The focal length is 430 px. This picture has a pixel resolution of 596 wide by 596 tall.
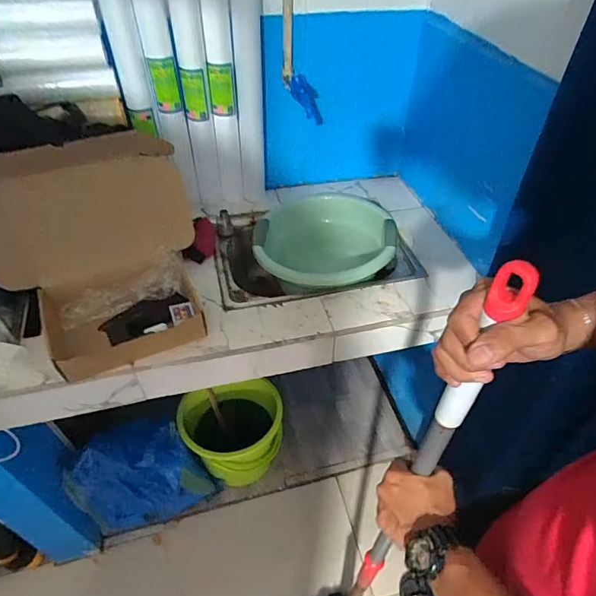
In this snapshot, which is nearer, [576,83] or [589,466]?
[589,466]

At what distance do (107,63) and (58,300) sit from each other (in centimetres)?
52.0

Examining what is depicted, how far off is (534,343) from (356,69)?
1.05 m

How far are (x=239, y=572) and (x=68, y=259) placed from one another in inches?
44.85

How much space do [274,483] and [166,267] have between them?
2.951 feet

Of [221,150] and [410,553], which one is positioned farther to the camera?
[221,150]

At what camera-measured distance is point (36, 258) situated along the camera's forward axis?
2.883 feet

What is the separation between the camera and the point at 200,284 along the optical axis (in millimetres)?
981

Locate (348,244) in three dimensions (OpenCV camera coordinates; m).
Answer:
(0.146, -0.142, 1.238)

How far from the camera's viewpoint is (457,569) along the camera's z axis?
40.1 centimetres

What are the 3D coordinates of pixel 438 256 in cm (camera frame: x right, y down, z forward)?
(34.2, -9.4, 105.4)

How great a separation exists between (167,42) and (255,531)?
1.43m

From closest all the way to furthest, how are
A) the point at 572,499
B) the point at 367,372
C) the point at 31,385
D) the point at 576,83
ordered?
the point at 572,499, the point at 576,83, the point at 31,385, the point at 367,372

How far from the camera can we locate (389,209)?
1.24 m

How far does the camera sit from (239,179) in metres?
1.27

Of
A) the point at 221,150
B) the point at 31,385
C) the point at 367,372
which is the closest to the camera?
the point at 31,385

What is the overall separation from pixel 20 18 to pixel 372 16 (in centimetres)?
73.6

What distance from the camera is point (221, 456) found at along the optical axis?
1.26 metres

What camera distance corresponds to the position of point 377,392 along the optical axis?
1.75 meters

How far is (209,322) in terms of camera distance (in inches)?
36.11

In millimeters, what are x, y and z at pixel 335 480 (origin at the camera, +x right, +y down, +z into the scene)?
(137, 657, 1489)

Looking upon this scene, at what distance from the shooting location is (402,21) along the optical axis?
1098mm

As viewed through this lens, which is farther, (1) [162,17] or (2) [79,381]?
(1) [162,17]
